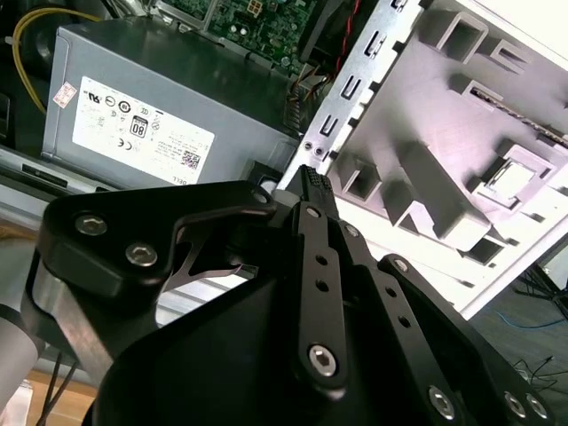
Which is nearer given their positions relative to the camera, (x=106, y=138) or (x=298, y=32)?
(x=106, y=138)

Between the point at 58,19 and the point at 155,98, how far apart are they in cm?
20.5

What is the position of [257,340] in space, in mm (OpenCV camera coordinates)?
(-5, 26, 71)

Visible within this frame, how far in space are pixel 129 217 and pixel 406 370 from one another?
6.9cm

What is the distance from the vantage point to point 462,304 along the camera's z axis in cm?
49.2

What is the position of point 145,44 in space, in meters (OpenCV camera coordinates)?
(-0.087, -0.104, 0.218)

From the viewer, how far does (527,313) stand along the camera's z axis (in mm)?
1678

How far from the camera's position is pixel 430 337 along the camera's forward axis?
97 mm

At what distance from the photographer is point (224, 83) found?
0.748 feet

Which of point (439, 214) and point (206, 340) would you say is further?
point (439, 214)

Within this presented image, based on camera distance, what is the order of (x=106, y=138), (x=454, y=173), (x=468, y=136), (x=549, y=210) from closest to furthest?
(x=106, y=138) < (x=468, y=136) < (x=454, y=173) < (x=549, y=210)

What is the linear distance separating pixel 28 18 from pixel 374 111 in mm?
295

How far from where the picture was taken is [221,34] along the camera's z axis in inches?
11.99

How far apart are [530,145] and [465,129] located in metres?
0.07

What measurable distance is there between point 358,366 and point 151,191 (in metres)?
0.07

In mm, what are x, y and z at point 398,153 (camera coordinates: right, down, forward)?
(121, -61, 370)

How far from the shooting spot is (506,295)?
5.289ft

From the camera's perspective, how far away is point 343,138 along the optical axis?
0.37 m

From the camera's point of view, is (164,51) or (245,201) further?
(164,51)

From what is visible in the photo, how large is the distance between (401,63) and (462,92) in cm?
6.1

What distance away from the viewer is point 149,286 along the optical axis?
0.07 meters

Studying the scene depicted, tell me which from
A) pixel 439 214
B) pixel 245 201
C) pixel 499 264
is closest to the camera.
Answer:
pixel 245 201

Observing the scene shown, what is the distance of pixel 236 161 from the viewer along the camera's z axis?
0.701ft
